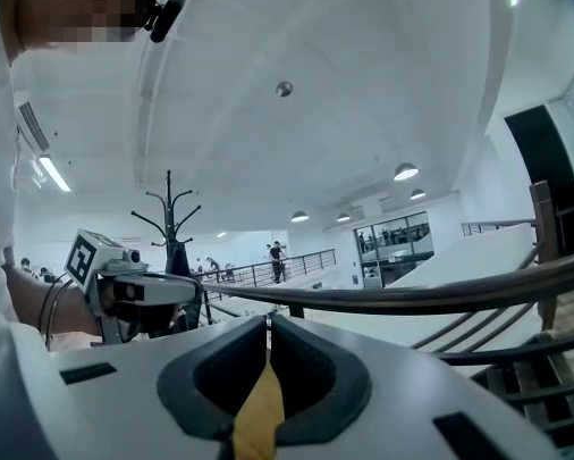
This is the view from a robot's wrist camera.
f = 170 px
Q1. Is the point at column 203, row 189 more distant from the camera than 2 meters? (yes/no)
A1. Yes

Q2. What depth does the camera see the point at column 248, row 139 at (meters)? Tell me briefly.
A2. The point at column 248, row 139 has a depth from the camera of 3.138 meters.

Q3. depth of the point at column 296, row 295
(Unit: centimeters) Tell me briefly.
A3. The distance from the camera to the point at column 296, row 295 is 74.2 centimeters.

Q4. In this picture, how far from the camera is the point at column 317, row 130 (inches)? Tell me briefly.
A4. The point at column 317, row 130 lies at roughly 125.5 inches from the camera.

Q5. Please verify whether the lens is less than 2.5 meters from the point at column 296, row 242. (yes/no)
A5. No

